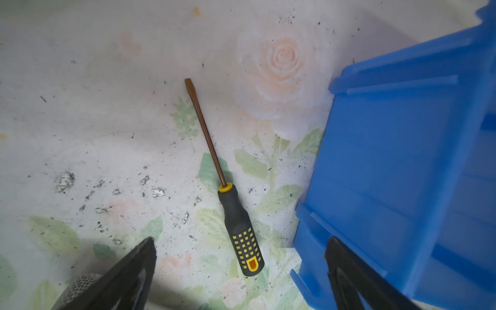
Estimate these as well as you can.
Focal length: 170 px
[request] Measure the sideways offset of the blue bin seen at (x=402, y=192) from the jaws. I need it in mm.
[reply] right: 109 millimetres
[request] Does the ray from the fingers go within 21 millimetres of the screwdriver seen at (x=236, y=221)? Write 1 for yes and 0 for no.
[reply] 0
[request] In the wrist camera image, does the gripper need to move up or down to point straight at the blue bin?
[reply] up
[request] How much farther forward along the gripper's axis is the blue bin than the fingertips, in mm?
[reply] 31 millimetres
